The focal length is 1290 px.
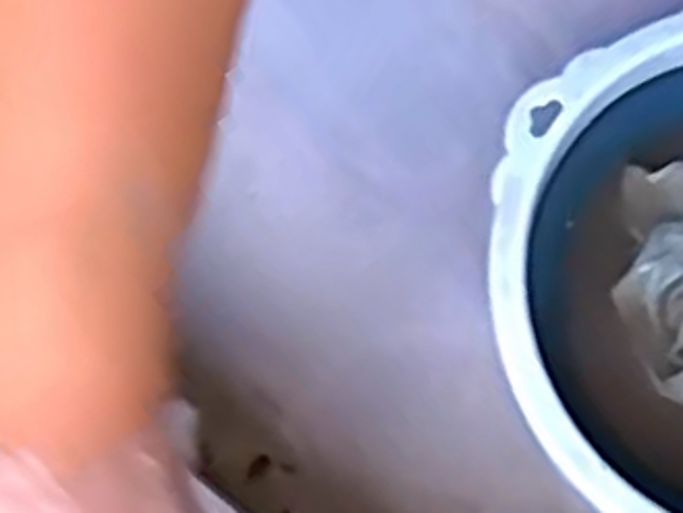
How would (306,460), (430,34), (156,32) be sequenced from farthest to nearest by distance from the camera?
(430,34) → (306,460) → (156,32)

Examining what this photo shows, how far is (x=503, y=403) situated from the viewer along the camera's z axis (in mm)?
571

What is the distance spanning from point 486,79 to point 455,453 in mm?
183

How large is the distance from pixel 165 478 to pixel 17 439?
0.083ft

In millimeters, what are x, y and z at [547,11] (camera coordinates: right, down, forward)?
(103, -123, 638)

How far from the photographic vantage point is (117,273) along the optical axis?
0.240m

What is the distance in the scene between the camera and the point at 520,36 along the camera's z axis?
2.075ft

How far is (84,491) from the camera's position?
0.223 metres

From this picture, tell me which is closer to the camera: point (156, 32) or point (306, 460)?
point (156, 32)

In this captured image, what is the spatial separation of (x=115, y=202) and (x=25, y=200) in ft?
0.052

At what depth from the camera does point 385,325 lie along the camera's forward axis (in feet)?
1.927

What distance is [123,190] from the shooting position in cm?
24.3

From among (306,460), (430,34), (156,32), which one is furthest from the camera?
(430,34)

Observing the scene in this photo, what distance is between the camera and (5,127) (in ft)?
0.808

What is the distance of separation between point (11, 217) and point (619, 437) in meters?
0.361

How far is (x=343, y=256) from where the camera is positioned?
23.34 inches

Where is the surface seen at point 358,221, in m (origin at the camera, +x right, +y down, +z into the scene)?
(0.008, -0.016, 0.598)

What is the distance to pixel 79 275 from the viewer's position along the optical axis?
0.237 meters

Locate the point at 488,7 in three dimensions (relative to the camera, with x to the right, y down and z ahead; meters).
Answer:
(0.073, -0.123, 0.632)

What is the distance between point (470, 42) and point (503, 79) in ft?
0.080
